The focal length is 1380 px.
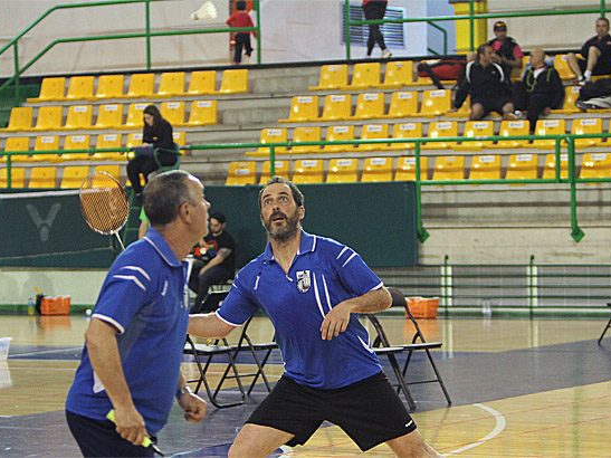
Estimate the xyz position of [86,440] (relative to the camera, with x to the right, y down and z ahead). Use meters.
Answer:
(-0.83, 0.81, 5.28)

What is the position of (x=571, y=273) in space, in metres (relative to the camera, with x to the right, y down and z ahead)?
(4.34, 0.72, 22.53)

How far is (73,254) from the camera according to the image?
79.9 ft

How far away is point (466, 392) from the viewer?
13.0 metres

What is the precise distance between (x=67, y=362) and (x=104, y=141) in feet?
38.4

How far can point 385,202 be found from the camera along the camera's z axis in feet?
76.8

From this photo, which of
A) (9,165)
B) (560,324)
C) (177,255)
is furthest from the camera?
(9,165)

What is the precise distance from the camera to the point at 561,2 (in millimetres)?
27165

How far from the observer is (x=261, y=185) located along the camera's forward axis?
23.8 metres

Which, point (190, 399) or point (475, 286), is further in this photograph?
point (475, 286)

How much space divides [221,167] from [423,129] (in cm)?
393

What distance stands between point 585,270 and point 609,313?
79 centimetres

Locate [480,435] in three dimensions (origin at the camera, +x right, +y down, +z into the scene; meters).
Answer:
(1.32, 1.55, 10.38)

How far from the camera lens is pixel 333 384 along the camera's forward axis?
7558mm

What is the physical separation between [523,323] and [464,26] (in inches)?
375

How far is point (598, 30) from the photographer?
24742 millimetres

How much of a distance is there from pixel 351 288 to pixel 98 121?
2157 cm

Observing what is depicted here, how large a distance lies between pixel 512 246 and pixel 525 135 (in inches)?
72.7

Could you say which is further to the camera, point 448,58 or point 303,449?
point 448,58

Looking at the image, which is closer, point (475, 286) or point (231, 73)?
point (475, 286)

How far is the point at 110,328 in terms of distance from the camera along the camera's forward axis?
508 centimetres

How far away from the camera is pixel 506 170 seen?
76.8ft

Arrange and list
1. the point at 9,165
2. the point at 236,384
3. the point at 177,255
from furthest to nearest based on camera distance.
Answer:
1. the point at 9,165
2. the point at 236,384
3. the point at 177,255
